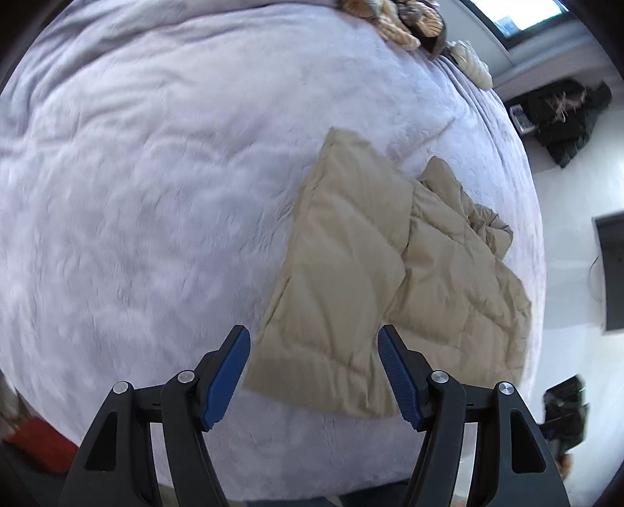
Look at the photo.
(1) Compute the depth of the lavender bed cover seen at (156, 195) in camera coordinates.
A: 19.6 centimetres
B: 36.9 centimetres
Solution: A
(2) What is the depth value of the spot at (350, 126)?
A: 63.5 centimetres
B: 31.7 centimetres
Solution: B
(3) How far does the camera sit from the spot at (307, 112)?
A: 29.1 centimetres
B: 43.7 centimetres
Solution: A
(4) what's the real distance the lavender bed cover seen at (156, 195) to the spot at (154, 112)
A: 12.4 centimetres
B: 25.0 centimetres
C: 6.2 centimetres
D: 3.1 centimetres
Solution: A
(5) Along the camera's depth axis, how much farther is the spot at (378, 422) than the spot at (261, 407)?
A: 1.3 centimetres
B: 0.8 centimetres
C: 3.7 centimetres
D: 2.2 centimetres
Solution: C
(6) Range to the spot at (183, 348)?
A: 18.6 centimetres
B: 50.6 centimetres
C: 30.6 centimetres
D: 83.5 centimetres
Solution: A
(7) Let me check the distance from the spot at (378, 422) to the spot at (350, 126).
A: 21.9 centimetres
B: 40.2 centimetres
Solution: B
